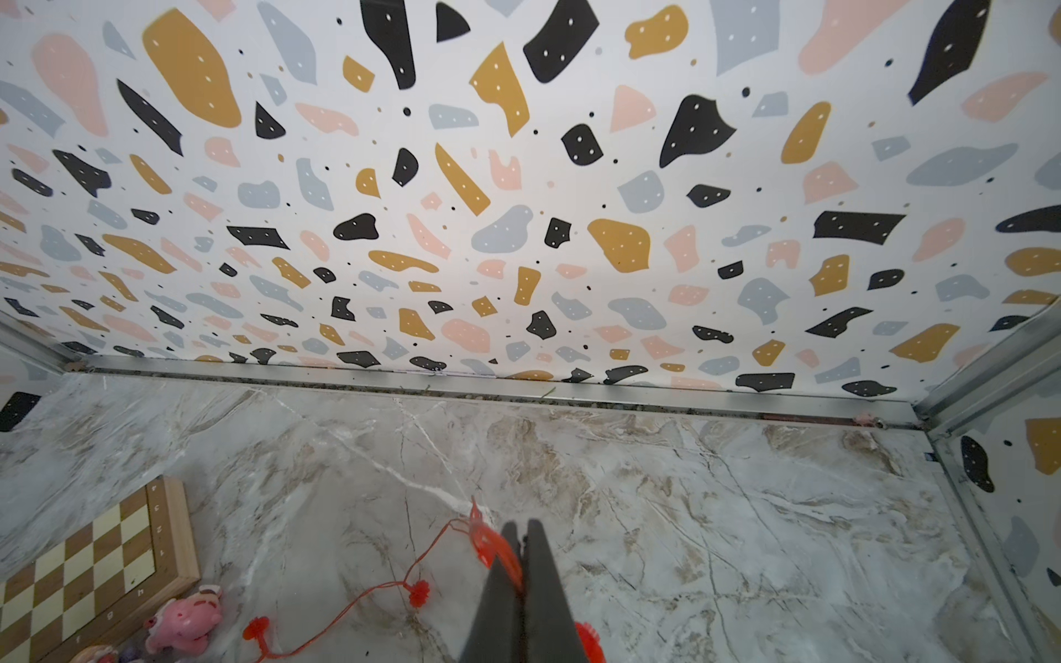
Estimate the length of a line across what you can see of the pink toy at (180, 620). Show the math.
Actual span ≈ 6.5 cm
Edges: (147, 620), (221, 620)
Span in the image = 221 − 147 = 74 px
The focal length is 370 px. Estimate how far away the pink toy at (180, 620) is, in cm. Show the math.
Depth = focal length × actual span / span in the image = 370 × 6.5 / 74 = 32.5 cm
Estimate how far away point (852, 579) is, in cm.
30.7
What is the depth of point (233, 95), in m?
0.259
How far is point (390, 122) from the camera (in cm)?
25.8
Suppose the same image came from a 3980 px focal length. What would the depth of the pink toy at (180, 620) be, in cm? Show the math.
Depth = focal length × actual span / span in the image = 3980 × 6.5 / 74 = 349.6 cm
